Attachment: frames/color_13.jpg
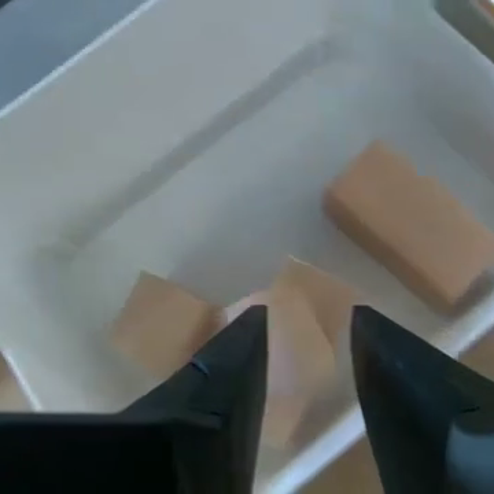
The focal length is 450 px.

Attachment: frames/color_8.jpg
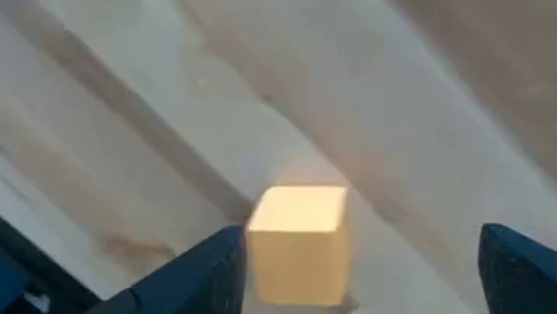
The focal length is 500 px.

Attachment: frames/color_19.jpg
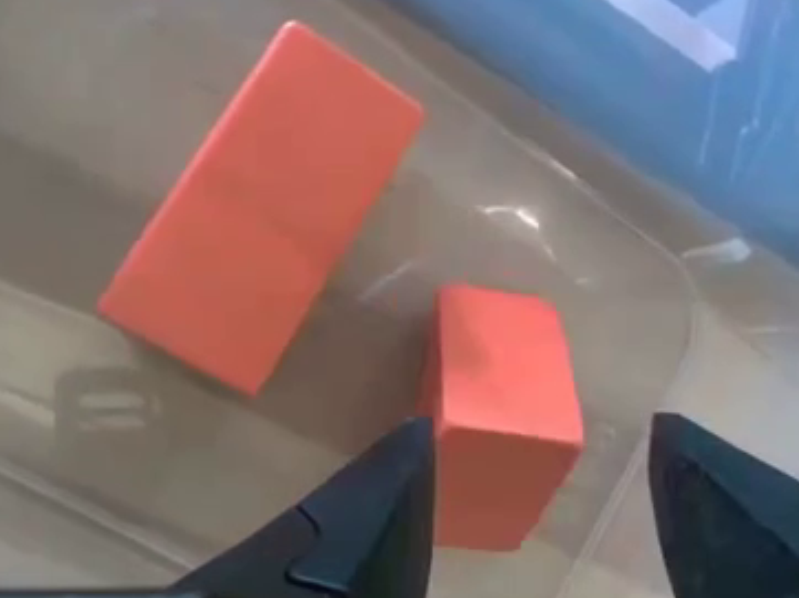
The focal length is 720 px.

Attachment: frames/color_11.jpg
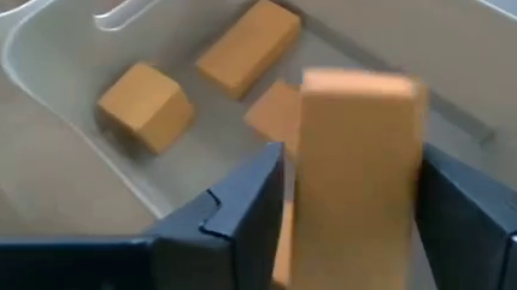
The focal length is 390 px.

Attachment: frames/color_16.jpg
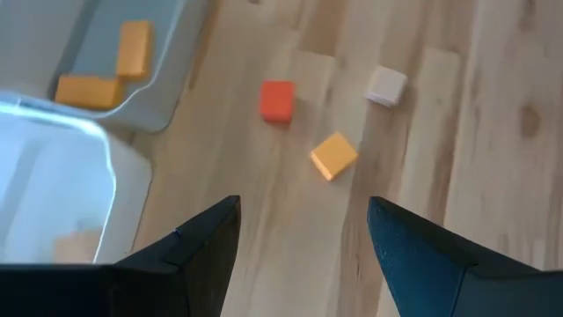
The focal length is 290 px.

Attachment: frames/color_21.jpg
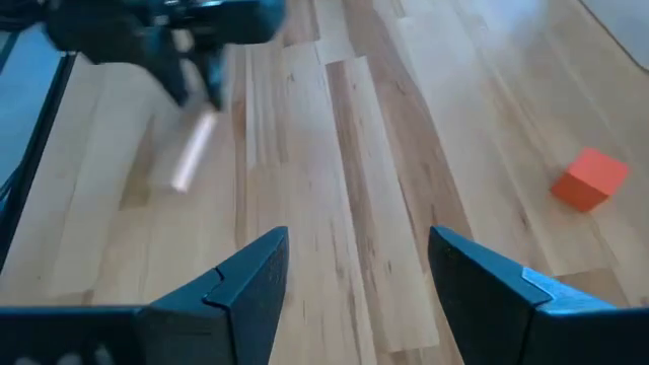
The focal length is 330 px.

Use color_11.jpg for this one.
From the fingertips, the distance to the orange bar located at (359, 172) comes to 2.0cm.
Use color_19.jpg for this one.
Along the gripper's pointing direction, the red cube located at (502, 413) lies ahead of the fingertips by 2.7cm.
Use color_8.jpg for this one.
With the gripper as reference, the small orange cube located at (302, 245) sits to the left.
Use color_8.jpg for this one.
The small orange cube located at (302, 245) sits 15.9cm from the camera.
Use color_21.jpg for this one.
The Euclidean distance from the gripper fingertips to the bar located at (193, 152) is 26.1cm.
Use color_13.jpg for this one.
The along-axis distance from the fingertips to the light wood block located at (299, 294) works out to 5.0cm.
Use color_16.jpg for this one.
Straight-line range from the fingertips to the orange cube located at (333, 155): 14.5cm.
